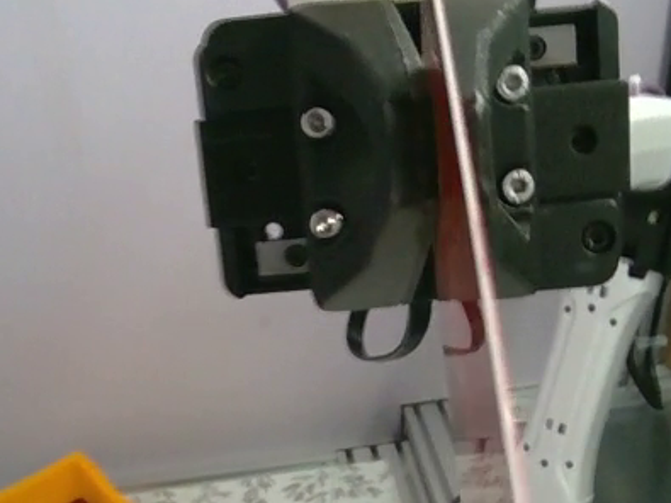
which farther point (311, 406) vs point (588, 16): point (311, 406)
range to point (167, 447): 86.1 cm
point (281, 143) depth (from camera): 18.3 cm
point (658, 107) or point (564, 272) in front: point (564, 272)
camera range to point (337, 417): 87.9 cm
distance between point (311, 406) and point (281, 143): 71.6 cm
